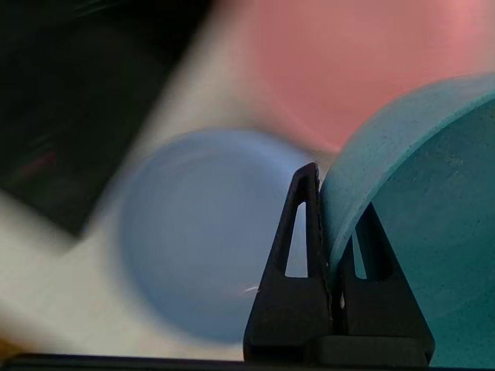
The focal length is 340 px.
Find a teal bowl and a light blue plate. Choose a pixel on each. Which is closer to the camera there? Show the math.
Teal bowl: pixel (480, 162), depth ≈ 15.3 cm
Light blue plate: pixel (203, 198), depth ≈ 30.5 cm
Depths: 15.3 < 30.5
Closer to the camera: teal bowl
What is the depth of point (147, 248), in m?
0.304
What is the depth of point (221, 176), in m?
0.303
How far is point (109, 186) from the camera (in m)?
0.306
